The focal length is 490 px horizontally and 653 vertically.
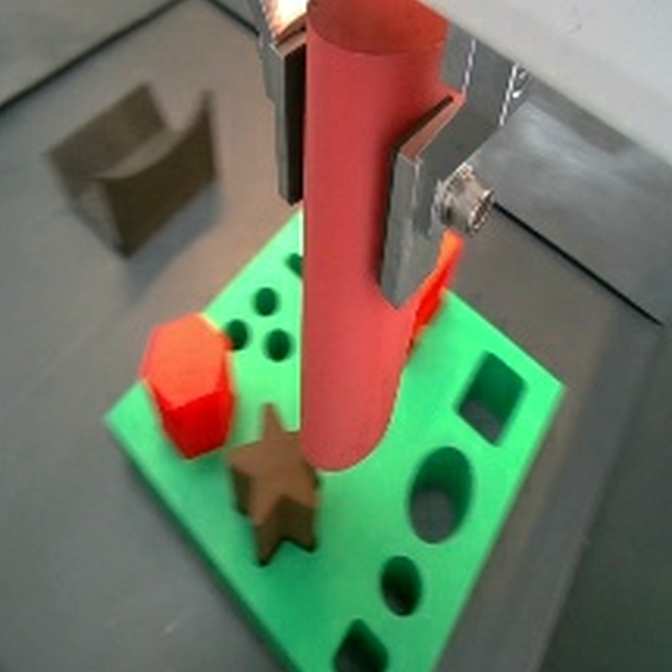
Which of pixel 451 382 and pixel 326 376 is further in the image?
pixel 451 382

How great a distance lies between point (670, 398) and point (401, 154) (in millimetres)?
352

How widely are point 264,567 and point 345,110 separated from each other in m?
0.224

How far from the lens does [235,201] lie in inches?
19.16

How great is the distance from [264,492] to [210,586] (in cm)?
10.8

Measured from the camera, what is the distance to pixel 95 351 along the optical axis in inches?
15.76

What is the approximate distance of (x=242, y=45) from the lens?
60.3 cm

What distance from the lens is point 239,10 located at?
62.2 centimetres

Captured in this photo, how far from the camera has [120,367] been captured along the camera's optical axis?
39.6 cm

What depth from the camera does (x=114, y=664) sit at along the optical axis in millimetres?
305

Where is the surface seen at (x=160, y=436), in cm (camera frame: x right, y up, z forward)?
(-11.5, -4.9, 31.9)

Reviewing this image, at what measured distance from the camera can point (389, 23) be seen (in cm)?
12.3

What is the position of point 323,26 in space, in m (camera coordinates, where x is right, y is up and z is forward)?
(-0.003, 0.057, 0.118)

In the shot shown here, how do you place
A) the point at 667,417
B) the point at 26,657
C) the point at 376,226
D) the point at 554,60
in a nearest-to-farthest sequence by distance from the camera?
the point at 554,60
the point at 376,226
the point at 26,657
the point at 667,417

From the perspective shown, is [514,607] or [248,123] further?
[248,123]

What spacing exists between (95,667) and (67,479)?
0.335ft

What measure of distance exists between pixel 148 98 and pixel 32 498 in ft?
1.044

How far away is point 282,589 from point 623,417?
30.6cm

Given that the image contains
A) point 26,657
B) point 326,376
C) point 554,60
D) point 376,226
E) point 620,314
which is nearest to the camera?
point 554,60

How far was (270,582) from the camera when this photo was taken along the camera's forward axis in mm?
286

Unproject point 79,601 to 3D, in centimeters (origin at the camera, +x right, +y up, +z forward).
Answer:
(-16.9, -13.2, 31.8)

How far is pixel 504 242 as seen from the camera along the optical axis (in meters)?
0.490
